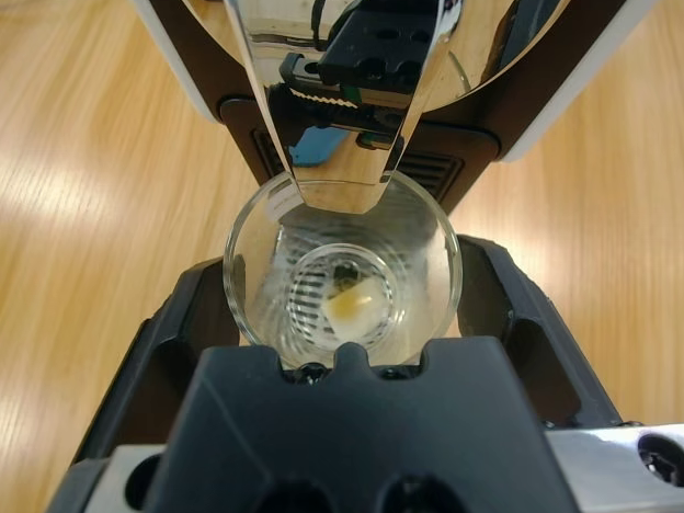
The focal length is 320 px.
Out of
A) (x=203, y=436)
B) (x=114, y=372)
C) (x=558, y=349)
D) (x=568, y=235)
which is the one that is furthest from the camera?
(x=568, y=235)

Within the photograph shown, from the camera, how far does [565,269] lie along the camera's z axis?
8.15 inches

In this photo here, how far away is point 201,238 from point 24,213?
12.4cm

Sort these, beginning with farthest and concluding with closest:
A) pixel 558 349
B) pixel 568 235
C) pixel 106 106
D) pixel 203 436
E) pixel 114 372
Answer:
1. pixel 106 106
2. pixel 568 235
3. pixel 114 372
4. pixel 558 349
5. pixel 203 436

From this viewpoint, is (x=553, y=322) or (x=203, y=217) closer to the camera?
(x=553, y=322)

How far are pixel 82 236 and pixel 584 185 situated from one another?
13.42 inches

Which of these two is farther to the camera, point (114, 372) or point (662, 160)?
point (662, 160)

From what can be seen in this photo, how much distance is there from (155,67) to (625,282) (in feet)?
1.201

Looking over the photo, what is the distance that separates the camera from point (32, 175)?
231 mm

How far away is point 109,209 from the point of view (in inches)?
8.78

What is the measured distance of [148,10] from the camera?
0.243 feet

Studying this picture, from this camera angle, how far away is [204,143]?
238 millimetres

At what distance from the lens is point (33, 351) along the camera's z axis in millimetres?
196

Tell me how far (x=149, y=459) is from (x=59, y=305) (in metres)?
0.209

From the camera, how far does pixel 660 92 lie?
0.248m

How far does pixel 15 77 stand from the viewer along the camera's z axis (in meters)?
0.258

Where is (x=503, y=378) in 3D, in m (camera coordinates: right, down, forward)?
(0.027, 0.020, 0.052)

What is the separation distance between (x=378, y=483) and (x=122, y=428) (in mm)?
54

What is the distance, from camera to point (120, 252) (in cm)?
21.4

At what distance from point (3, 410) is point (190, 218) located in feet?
0.518

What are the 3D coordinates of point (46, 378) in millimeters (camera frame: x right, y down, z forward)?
(-176, 73, 191)

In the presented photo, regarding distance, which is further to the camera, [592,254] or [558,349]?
[592,254]

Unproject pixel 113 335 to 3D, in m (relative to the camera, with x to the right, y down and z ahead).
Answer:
(-0.139, 0.048, 0.199)
